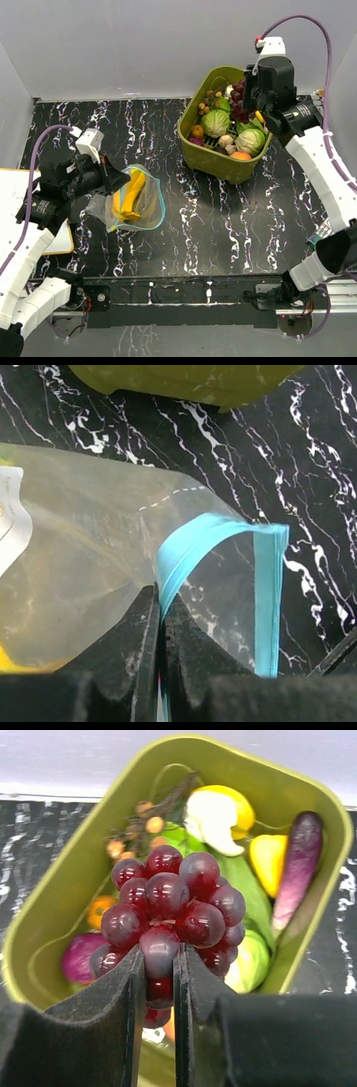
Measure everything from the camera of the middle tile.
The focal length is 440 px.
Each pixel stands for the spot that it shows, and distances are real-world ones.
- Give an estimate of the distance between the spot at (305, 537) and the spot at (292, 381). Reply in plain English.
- I get 22 cm.
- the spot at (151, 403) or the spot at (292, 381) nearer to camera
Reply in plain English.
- The spot at (151, 403) is closer.
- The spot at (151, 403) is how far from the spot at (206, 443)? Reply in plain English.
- Somewhere around 7 cm.
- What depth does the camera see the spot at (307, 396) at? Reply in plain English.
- 59 cm, roughly.
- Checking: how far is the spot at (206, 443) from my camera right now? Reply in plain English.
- That's 48 cm.
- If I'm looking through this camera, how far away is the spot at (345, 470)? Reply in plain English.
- Its depth is about 59 cm.
